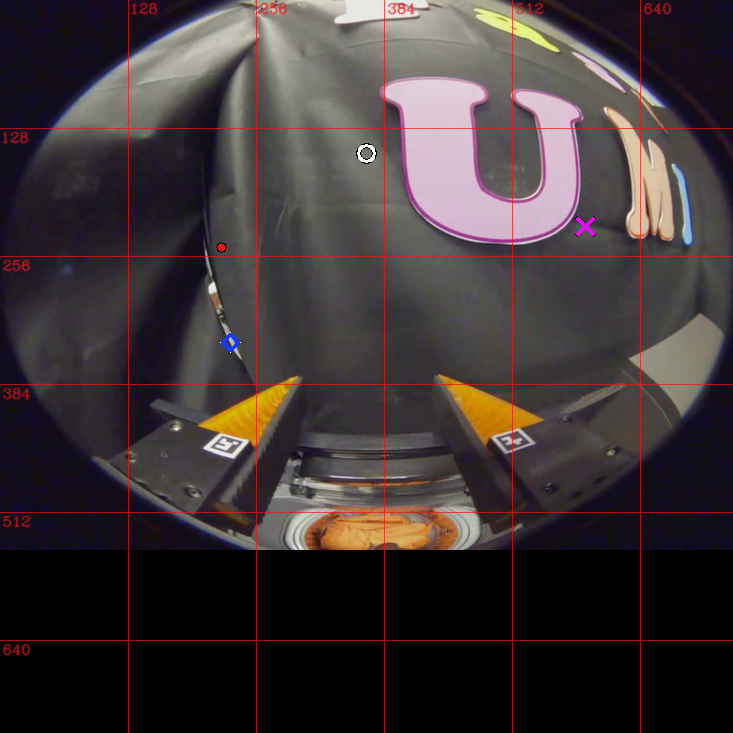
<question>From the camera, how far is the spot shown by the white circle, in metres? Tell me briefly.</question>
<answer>The camera is 0.313 m from the spot shown by the white circle.</answer>
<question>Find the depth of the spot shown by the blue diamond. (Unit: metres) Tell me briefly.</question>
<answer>The depth is 0.330 m.</answer>
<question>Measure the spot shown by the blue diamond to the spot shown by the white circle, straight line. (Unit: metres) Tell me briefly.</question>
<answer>~0.376 m</answer>
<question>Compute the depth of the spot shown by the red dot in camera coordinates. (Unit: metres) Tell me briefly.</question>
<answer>Roughly 0.292 m.</answer>
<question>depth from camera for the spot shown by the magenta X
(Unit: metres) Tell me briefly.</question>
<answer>Looks like 0.272 m.</answer>
